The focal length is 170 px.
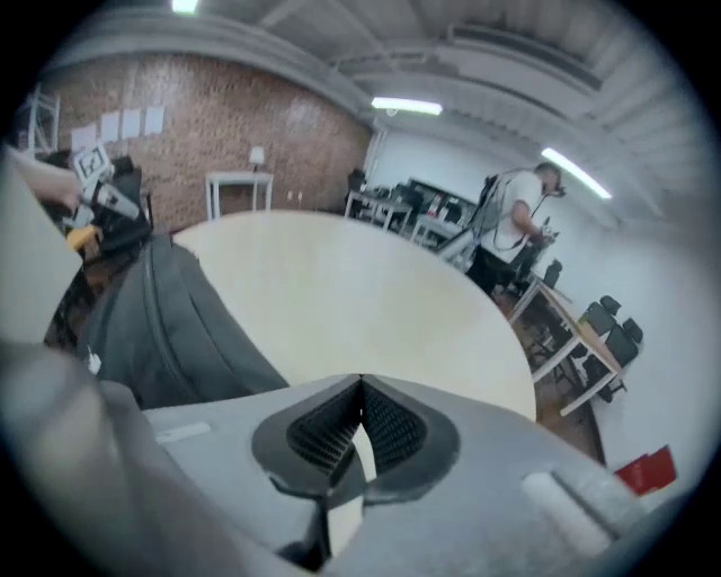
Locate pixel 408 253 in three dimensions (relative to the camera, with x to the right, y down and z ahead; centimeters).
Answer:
(18.0, -15.0, 66.6)

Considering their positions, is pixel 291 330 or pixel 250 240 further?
pixel 250 240

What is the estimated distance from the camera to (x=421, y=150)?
3235 mm

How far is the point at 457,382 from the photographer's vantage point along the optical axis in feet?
0.80

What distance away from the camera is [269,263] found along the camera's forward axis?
365 mm

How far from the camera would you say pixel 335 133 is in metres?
2.80

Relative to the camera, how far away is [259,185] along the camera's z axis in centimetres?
229.6

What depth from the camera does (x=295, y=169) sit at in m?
2.70

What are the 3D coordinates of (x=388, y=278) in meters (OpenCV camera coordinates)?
(0.066, -0.030, 0.455)

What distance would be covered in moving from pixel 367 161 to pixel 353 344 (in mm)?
5114

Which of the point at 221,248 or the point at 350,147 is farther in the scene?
the point at 350,147

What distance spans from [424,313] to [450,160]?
438.4 cm

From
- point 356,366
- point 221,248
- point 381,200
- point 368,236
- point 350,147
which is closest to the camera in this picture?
point 356,366

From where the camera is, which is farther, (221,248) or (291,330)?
(221,248)

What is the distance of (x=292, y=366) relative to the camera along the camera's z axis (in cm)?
20.4

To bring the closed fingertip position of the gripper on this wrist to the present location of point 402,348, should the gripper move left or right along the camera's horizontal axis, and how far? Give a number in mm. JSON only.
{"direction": "right", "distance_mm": 74}

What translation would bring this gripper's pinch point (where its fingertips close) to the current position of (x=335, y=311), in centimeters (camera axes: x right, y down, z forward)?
(-4.5, -1.4, 20.0)

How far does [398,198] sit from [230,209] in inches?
108.17

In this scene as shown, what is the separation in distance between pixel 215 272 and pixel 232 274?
4.1 centimetres

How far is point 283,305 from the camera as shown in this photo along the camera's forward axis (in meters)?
0.28

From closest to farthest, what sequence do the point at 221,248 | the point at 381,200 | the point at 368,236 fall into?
the point at 221,248 < the point at 368,236 < the point at 381,200

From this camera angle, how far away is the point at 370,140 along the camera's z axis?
361.9 cm

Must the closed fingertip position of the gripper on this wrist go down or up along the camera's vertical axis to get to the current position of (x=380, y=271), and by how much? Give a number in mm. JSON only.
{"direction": "up", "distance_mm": 107}

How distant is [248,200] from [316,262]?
9.761 feet

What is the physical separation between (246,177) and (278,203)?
3.599 feet

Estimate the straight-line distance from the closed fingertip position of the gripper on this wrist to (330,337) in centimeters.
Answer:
16.1

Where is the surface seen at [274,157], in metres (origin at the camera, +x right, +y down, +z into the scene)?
(-1.500, -2.235, 2.234)
